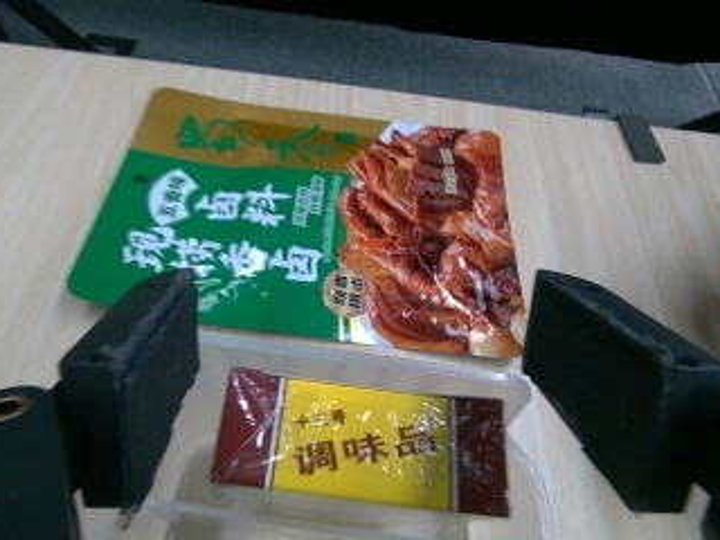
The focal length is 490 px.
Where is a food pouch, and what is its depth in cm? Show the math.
Location: (374, 444)
Edges: (222, 424), (505, 459)
Span in the image = √((505 − 222)² + (459 − 424)²) = 285 px
Physical span ≈ 5.8 cm
Distance from the camera = focal length × physical span / span in the image = 490 × 5.8 / 285 = 10.0 cm
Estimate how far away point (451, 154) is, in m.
0.313
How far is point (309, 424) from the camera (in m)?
0.099
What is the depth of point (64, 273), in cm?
25.3
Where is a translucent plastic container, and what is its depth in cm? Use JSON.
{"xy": [178, 507], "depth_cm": 18.8}
